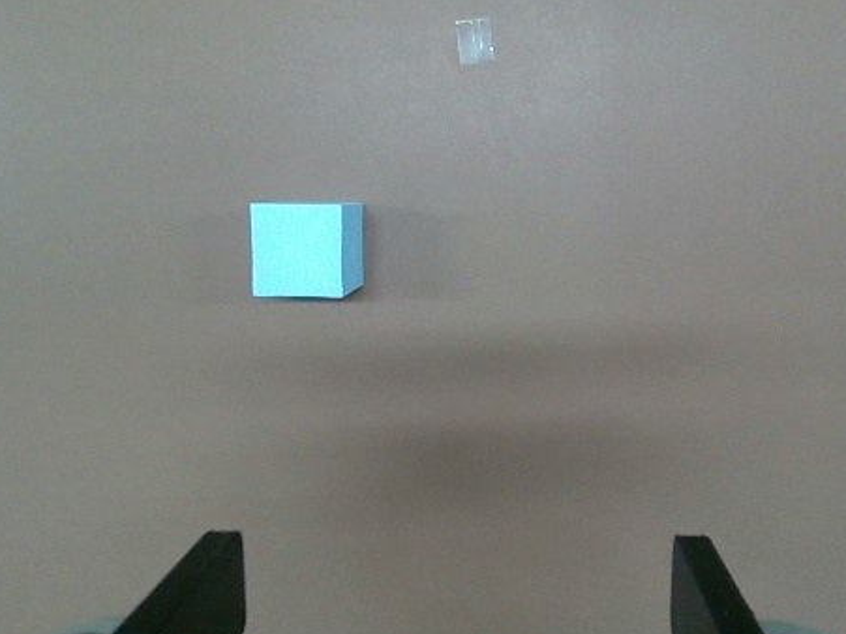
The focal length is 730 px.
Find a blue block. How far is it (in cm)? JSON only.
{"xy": [306, 246], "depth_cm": 46.0}
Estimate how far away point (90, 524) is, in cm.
55.2
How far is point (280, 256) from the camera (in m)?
0.461
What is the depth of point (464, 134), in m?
0.516
